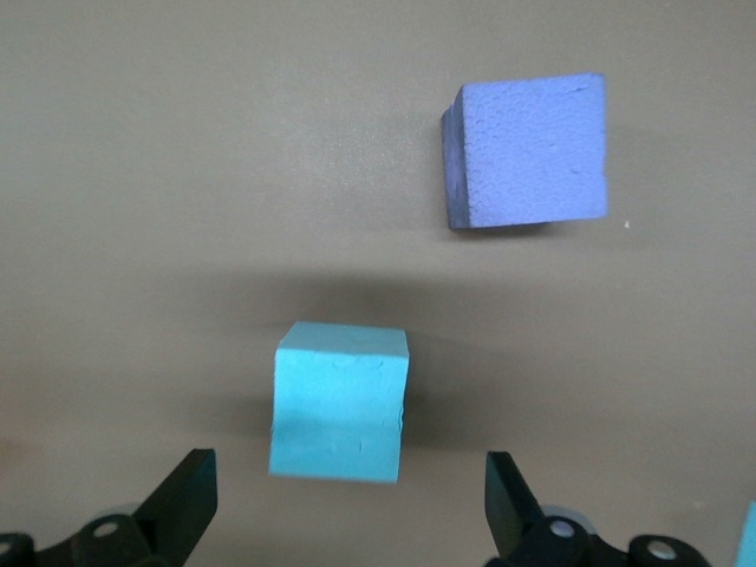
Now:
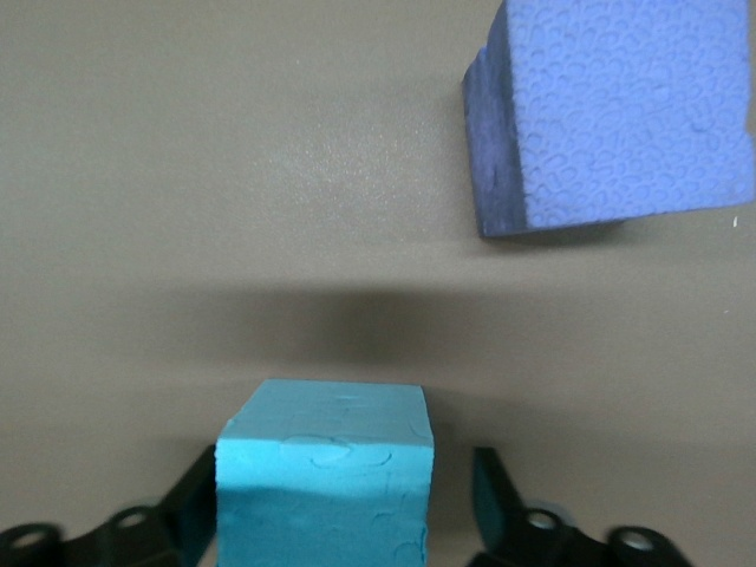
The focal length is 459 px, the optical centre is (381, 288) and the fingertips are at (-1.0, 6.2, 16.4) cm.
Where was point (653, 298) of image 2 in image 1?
[568, 275]
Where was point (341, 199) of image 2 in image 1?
[353, 197]
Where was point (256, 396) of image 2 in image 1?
[293, 329]
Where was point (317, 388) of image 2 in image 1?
[332, 329]
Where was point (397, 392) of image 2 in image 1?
[387, 333]
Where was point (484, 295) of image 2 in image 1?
[449, 272]
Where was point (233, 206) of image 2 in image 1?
[277, 199]
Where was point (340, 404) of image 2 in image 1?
[349, 337]
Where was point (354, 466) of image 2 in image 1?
[360, 368]
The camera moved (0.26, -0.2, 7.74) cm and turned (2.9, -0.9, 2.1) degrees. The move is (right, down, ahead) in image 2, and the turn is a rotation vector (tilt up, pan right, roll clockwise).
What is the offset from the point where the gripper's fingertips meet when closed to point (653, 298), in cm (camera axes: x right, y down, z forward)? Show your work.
In image 1: (568, 275)
Lens distortion: small
Corrected for the turn = (568, 275) rotated by (-2.9, 0.9, -2.1) degrees = (576, 291)
Disparity in x = 576 − 653 = -77 px
Pixels from centre = 576 − 381 = 195 px
Depth = (focal length × move right − pixels from centre × move ahead) / disparity = (459 × 0.26 − 195 × 7.74) / (-77) = (119.34 − 1509.3) / (-77) = -1389.96 / (-77) = 18.1 cm
Right of the camera = (x − centre x) × depth / focal length = (653 − 381) × 18.1 / 459 = 10.7 cm
Down from the camera = (y − centre y) × depth / focal length = (298 − 288) × 18.1 / 459 = 0.4 cm
Offset = (right, down, depth) − fingertips = (10.7, 0.4, 18.1) − (-1.0, 6.2, 16.4) = (11.7, -5.8, 1.7) cm
Between the fingers? no
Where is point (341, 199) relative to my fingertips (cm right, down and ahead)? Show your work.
In image 1: (353, 197)
Lens distortion: small
Corrected for the turn = (353, 197) rotated by (-2.9, 0.9, -2.1) degrees = (358, 222)
Disparity in y = 222 − 199 = 23 px
Pixels from centre = 222 − 288 = -66 px
Depth = (focal length × move down − pixels from centre × move ahead) / disparity = (459 × (-0.2) − (-66) × 7.74) / 23 = (-91.8 − (-510.84)) / 23 = 419.04 / 23 = 18.2 cm
Right of the camera = (x − centre x) × depth / focal length = (341 − 381) × 18.2 / 459 = -1.6 cm
Down from the camera = (y − centre y) × depth / focal length = (199 − 288) × 18.2 / 459 = -3.5 cm
Offset = (right, down, depth) − fingertips = (-1.6, -3.5, 18.2) − (-1.0, 6.2, 16.4) = (-0.6, -9.7, 1.8) cm
Between the fingers? no
